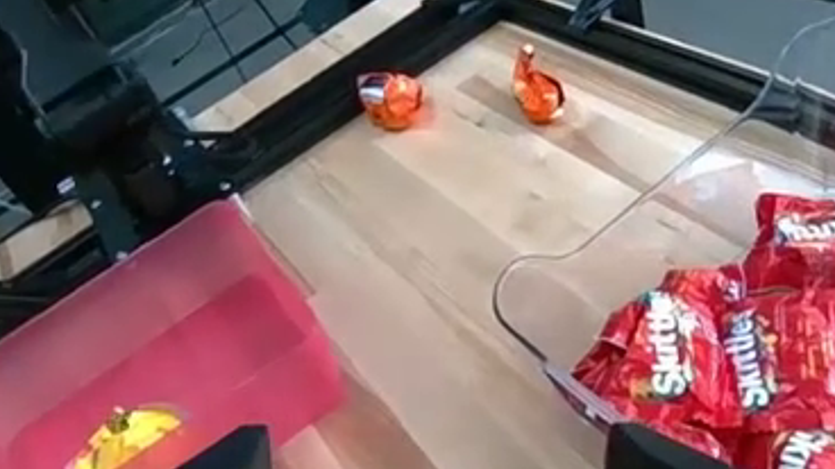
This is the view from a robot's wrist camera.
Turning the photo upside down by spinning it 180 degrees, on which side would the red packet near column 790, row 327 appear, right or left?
left
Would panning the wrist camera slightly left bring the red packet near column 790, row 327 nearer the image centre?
no
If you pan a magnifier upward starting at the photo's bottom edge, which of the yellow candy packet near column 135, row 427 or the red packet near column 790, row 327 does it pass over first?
the yellow candy packet
